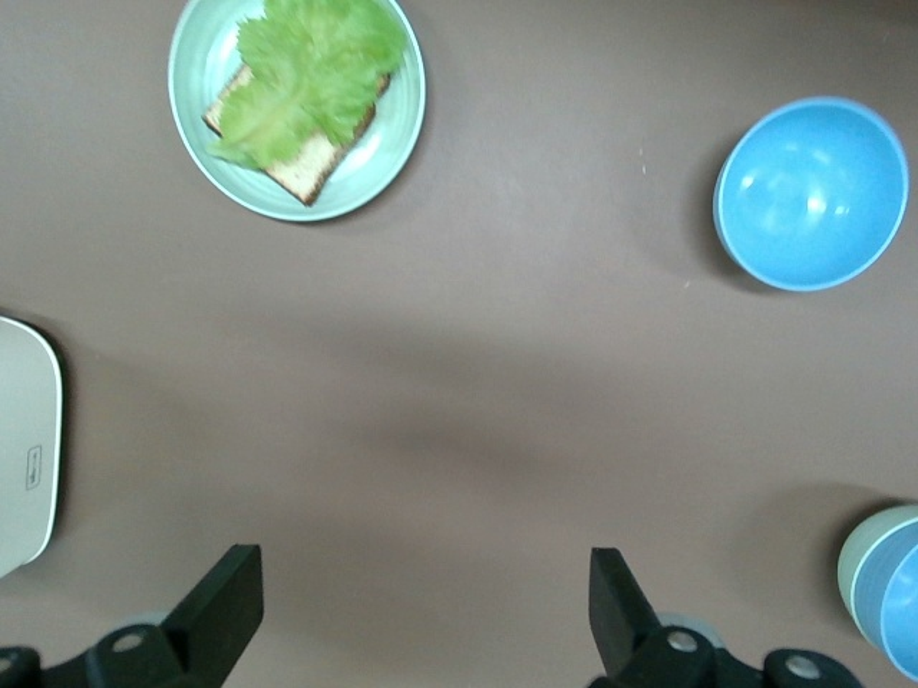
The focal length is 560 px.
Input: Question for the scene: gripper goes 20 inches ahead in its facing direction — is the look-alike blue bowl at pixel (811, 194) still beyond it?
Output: No.
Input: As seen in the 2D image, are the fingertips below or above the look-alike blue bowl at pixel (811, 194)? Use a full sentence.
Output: The fingertips appear below the look-alike blue bowl at pixel (811, 194) in the 2D image.
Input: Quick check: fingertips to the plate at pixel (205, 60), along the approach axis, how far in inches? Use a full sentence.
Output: To be level with the plate at pixel (205, 60), the gripper must still advance 11.3 inches.
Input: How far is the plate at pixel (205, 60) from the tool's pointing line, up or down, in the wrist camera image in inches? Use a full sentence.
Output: In the eye-in-hand camera, the up/down gap between the gripper's aim and the plate at pixel (205, 60) is 10.4 inches up.
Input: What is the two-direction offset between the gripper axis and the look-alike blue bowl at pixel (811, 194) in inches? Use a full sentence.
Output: Getting the TCP in line with the look-alike blue bowl at pixel (811, 194) takes 11.1 inches right and 6.3 inches up.
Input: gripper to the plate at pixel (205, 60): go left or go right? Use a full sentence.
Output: For alignment with the plate at pixel (205, 60), the direction of travel is left.
